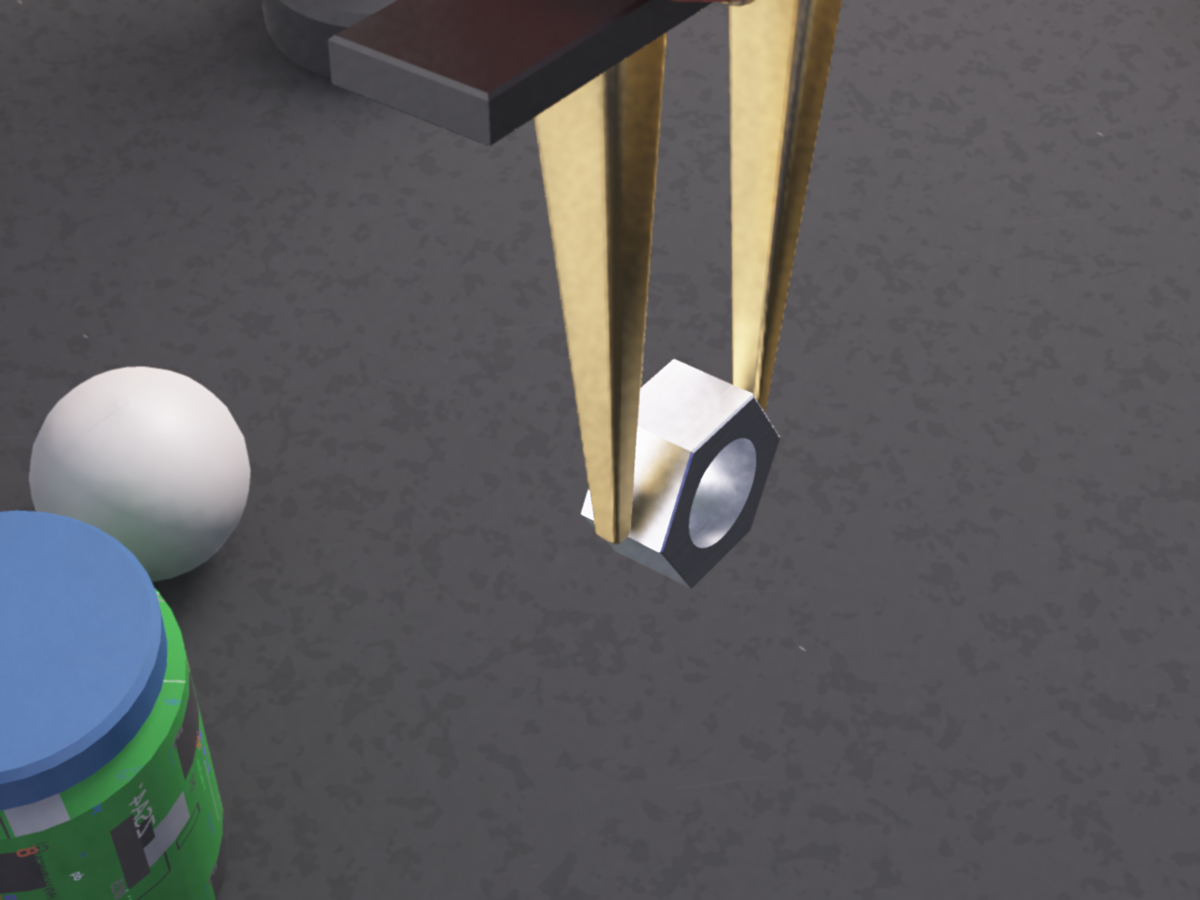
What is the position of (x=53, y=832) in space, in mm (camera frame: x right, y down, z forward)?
(-131, 91, 503)

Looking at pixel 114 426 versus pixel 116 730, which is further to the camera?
pixel 114 426

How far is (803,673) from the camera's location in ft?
2.124

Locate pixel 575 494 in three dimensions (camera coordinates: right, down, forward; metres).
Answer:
(-0.008, 0.015, 0.692)

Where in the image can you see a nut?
(677, 465)

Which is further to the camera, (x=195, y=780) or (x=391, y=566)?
(x=391, y=566)

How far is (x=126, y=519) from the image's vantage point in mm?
621

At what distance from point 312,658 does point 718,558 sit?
36.7cm

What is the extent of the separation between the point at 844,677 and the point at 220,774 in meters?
0.191

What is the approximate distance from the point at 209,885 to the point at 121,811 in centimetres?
7.2

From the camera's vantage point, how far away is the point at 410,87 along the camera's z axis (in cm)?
21.1

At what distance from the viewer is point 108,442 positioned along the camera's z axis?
2.034 feet

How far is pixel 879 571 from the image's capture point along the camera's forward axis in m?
0.673

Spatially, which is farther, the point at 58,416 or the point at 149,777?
the point at 58,416

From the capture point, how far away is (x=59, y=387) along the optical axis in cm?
72.0

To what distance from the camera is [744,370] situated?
0.300m

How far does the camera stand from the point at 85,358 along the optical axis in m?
0.728

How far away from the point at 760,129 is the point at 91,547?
303 millimetres
